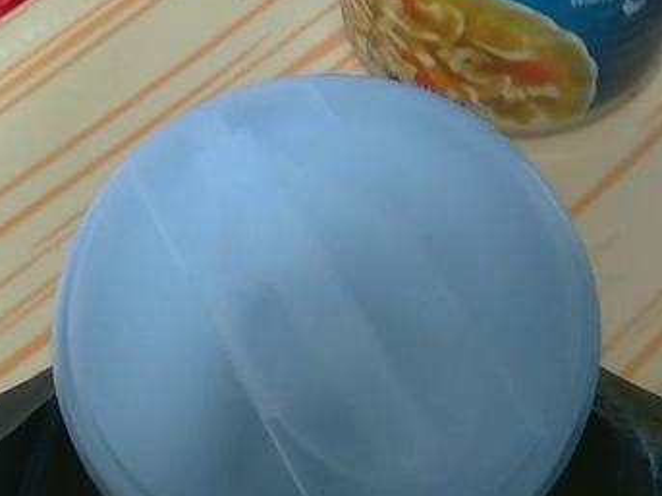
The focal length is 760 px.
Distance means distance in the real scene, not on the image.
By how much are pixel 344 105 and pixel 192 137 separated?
0.066 ft

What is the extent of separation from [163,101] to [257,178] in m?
0.106

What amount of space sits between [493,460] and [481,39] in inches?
3.61

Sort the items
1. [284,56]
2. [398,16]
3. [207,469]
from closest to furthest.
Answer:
[207,469]
[398,16]
[284,56]

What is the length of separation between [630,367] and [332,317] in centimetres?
9.4

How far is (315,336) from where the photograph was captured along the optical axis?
0.282ft

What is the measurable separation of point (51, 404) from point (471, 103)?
0.112 meters

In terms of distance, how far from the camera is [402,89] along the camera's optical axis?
0.101 m

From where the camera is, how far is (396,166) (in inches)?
3.68

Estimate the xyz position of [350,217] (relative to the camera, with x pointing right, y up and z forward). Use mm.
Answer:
(2, 4, 91)

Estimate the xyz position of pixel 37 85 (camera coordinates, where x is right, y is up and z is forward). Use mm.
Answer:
(-75, 42, 192)

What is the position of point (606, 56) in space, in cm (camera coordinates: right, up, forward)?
(5.6, 3.9, 15.2)

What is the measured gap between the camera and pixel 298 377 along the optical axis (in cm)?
8.5

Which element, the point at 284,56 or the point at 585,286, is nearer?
the point at 585,286

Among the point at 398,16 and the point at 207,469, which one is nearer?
the point at 207,469

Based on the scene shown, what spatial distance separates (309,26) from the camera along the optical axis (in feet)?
0.645

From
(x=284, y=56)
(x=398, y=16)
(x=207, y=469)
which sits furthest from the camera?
(x=284, y=56)

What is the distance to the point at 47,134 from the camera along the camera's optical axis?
0.187 meters

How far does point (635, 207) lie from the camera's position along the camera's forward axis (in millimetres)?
170

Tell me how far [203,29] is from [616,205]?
0.112 m

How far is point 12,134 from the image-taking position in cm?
18.8

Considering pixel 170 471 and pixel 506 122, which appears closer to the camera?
pixel 170 471

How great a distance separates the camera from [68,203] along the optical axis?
0.590 ft
